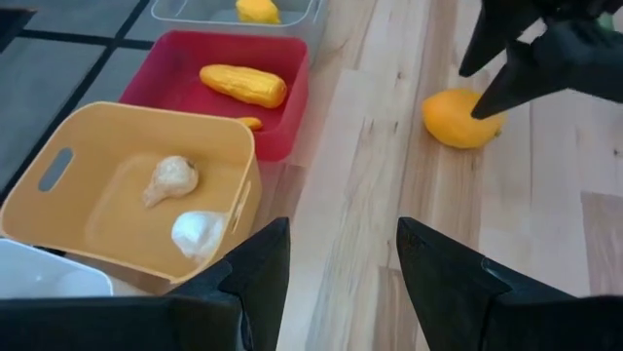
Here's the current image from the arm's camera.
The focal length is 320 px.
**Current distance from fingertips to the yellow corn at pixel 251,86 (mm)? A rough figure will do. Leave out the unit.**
290

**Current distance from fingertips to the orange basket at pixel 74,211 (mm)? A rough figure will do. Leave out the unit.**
332

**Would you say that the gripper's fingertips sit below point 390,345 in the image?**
no

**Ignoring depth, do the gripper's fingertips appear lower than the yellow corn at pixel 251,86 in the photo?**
yes

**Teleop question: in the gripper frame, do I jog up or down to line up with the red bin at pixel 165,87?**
up

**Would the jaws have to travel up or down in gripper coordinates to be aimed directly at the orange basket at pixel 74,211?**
down

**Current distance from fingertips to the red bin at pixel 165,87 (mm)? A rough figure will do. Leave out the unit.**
369

